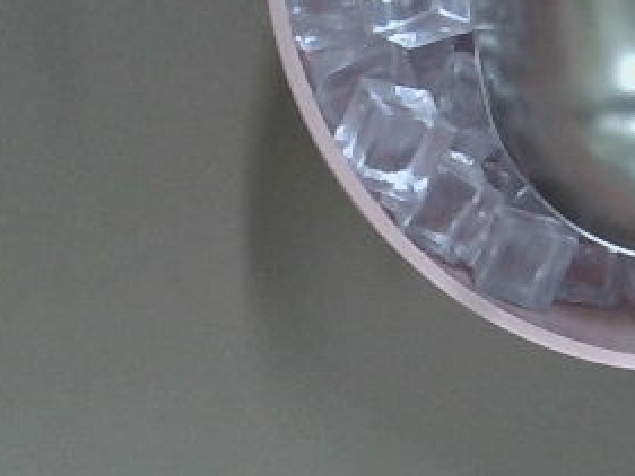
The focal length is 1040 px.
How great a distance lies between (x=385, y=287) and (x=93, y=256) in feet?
0.302

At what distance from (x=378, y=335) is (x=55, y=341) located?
101 millimetres

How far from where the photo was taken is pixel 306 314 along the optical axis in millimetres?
329

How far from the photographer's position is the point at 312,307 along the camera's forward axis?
1.079 feet

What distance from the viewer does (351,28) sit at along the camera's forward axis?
0.883 ft

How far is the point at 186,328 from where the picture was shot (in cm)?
32.2

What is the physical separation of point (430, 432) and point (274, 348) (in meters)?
0.057

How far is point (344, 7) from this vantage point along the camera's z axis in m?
0.269

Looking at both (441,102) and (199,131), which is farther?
(199,131)

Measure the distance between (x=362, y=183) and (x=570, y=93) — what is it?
0.053 meters

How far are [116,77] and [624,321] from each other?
162mm

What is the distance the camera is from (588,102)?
9.97 inches

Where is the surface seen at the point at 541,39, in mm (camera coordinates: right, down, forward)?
(54, -48, 262)

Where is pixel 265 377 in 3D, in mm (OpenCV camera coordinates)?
(-16, 44, 326)

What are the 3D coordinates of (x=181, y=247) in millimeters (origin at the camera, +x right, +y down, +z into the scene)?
(-42, 3, 321)

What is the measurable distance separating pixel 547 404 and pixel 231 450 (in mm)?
103

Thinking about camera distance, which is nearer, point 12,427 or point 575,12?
point 575,12

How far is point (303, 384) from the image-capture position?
1.078 feet

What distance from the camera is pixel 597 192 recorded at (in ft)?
0.836

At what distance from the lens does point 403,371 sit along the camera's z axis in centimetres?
33.4
